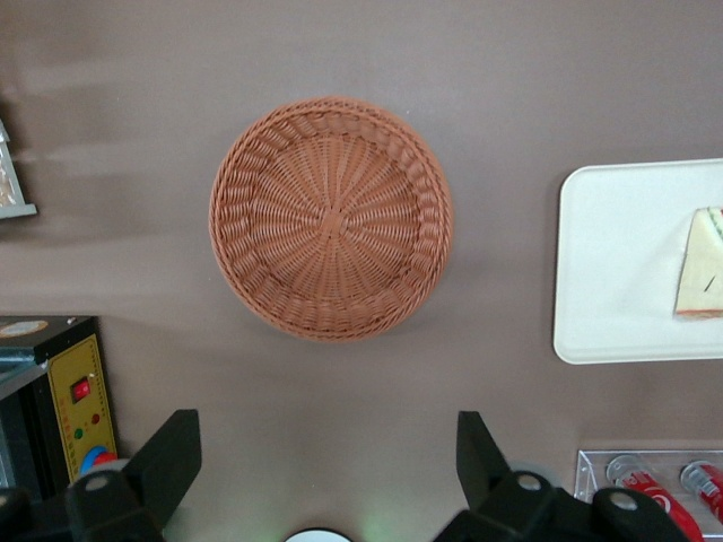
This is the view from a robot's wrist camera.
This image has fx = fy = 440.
(1) Give me the depth of the point at x=253, y=408. No need to be exact.
Solution: About 26 in
(2) Distance from the point at x=253, y=408 to the point at x=366, y=447? No need to be exact.
Solution: About 7 in
(3) how far between the point at x=211, y=286 and the point at x=685, y=177
No need to be exact.
Solution: About 25 in
(4) How far away does the point at x=211, y=286 sit from the point where this was shot? No need to be exact.
Solution: About 24 in
(5) distance camera the point at x=366, y=447
No need to be exact.
Solution: About 26 in
(6) Is the gap between the camera and the point at x=410, y=459 smaller than 10 in? Write 1 for yes and 0 for no.
Solution: 0
(7) The point at x=510, y=298 is how far from the point at x=410, y=459? No need to be exact.
Solution: About 11 in
